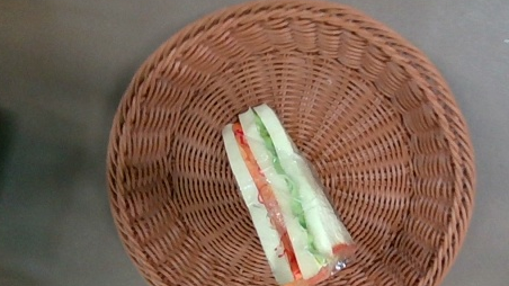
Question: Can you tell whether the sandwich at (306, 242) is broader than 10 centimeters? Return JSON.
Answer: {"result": false}

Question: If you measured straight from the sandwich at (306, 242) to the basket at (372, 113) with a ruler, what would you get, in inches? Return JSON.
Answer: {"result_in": 5.3}

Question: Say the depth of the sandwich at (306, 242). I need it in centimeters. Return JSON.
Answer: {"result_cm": 29.0}

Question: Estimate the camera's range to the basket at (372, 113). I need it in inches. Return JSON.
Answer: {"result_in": 14.4}

